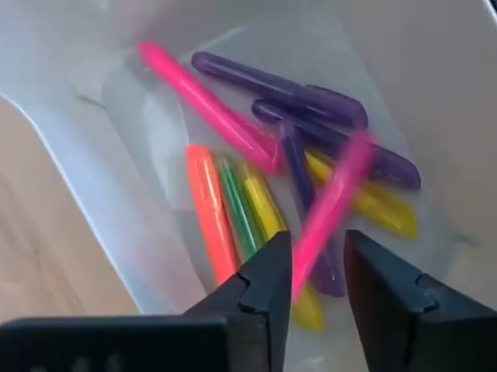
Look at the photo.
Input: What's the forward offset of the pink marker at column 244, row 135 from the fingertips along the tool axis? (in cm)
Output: Around 5.6 centimetres to go.
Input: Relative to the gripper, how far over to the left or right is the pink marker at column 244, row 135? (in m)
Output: Something like 0.031 metres left.
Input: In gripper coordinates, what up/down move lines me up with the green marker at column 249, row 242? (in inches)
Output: It's 0.9 inches down.
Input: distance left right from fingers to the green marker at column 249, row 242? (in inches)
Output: About 1.1 inches left, I think.
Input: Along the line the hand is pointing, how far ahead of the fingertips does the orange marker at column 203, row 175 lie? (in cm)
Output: 5.0 centimetres in the pointing direction.
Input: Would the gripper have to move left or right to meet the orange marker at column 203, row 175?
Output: Pretty sure it's left.
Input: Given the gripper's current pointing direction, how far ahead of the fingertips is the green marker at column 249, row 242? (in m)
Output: The green marker at column 249, row 242: 0.040 metres.
